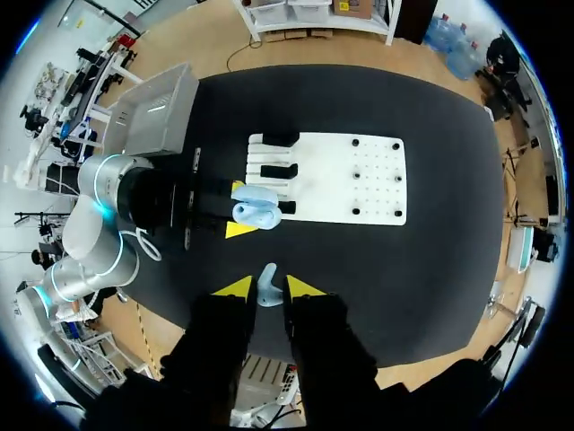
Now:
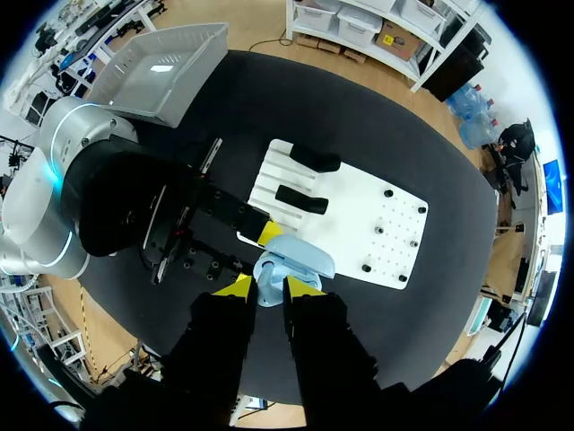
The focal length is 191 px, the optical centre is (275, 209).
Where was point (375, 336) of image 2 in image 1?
[392, 277]
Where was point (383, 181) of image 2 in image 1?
[347, 134]
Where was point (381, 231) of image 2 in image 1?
[359, 175]
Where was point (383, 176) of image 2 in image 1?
[347, 130]
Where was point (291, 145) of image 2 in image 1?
[261, 134]
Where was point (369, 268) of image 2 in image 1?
[358, 211]
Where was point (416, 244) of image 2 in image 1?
[401, 179]
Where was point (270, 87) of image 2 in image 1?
[238, 97]
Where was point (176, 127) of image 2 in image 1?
[181, 152]
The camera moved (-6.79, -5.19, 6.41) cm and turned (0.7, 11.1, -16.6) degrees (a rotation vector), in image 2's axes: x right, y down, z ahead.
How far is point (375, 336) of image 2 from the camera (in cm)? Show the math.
Same point in image 1: (392, 277)
Lens distortion: too large to triangulate
Estimated depth ~ 25.1 cm
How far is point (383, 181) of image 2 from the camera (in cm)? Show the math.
Same point in image 1: (347, 134)
Lens distortion: too large to triangulate
Estimated depth ~ 26.4 cm
